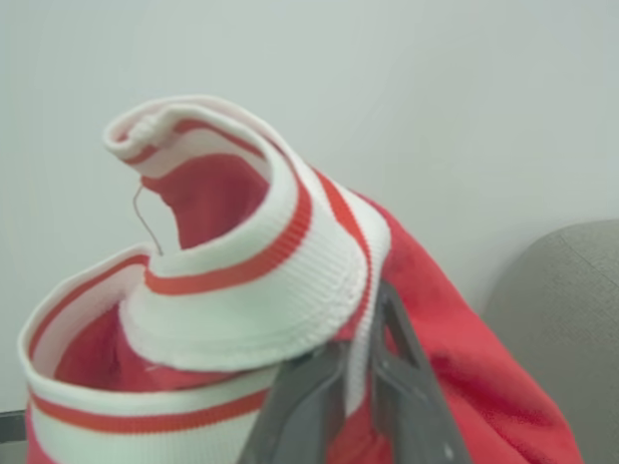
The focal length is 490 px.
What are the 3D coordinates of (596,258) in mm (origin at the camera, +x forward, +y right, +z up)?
(538, 333, -29)

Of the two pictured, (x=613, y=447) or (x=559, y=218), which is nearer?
(x=613, y=447)

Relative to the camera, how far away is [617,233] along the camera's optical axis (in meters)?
0.581

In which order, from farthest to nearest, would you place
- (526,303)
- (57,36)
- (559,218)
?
(559,218), (526,303), (57,36)

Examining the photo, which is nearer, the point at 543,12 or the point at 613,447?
the point at 613,447

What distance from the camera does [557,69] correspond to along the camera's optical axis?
569mm

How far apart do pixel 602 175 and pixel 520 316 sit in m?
0.240

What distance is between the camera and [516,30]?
1.760 feet

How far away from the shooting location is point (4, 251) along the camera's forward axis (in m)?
0.524

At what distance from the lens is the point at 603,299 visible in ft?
1.638

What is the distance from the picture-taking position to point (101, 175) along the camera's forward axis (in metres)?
0.513

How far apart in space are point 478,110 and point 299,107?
212 mm

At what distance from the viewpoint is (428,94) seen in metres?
0.550

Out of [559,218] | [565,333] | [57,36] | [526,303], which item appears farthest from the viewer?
[559,218]

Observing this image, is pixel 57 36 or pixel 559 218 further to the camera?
pixel 559 218

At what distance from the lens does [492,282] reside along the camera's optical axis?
2.312 feet

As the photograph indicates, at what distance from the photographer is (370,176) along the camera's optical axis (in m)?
0.580

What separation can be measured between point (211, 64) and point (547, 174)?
443 mm

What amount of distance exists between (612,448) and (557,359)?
0.112 m

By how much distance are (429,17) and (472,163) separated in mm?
181

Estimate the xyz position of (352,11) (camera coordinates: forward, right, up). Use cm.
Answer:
(49.3, 4.3, 21.5)

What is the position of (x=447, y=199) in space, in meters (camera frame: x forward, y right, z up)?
(0.621, 0.178, 0.042)

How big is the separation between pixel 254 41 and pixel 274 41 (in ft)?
0.063
